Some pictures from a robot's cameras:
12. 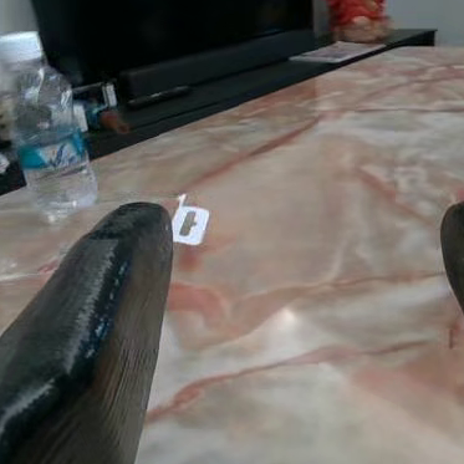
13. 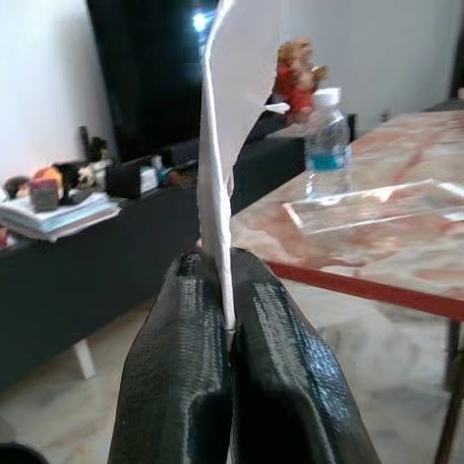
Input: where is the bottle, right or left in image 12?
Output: left
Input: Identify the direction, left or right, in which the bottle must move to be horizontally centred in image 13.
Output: left
